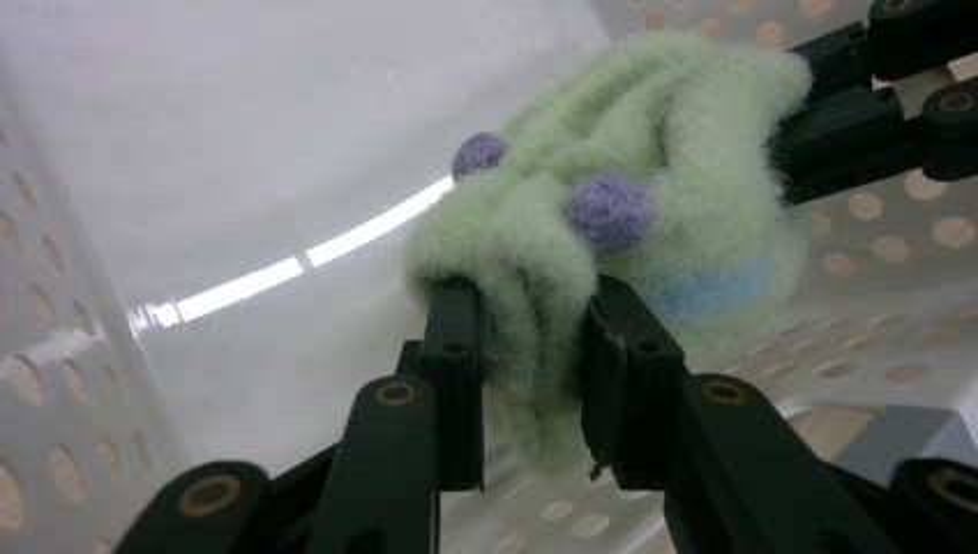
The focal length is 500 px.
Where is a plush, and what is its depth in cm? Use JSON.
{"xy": [644, 128], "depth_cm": 9.4}
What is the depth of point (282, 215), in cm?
14.5
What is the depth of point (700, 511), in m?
0.061
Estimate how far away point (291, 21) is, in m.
0.159
